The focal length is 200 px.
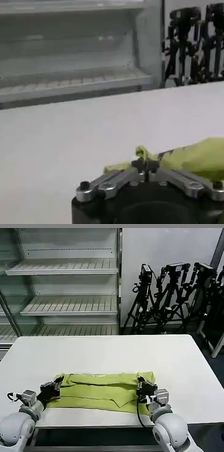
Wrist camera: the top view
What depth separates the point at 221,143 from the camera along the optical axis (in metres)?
0.260

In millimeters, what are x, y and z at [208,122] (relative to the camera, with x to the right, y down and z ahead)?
(182, 20, 364)

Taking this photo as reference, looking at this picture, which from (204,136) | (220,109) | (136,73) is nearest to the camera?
(204,136)

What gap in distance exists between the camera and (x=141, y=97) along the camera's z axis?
53.4 centimetres

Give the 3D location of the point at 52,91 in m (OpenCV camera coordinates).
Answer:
(-0.277, -0.096, 0.985)

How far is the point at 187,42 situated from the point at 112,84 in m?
0.495

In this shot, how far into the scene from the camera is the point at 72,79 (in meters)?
1.119

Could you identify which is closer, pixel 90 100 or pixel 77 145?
pixel 77 145

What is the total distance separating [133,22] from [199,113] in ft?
3.280

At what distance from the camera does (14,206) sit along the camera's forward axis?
229 mm

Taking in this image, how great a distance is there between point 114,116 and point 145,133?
0.106 meters

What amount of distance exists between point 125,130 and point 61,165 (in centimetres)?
13.3

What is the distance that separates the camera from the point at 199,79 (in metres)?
1.133

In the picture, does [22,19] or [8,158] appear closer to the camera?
[8,158]

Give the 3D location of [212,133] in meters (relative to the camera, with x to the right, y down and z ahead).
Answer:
(0.170, 0.037, 0.324)

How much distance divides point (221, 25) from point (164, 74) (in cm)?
60.1

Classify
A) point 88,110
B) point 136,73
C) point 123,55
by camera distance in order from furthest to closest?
point 123,55 → point 136,73 → point 88,110

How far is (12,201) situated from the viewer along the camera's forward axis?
0.236 metres

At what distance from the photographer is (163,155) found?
27.2 centimetres

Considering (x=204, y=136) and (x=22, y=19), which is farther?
(x=22, y=19)

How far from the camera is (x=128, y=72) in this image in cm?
118.2

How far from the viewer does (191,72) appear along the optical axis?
108.0cm

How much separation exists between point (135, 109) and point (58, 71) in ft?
3.178
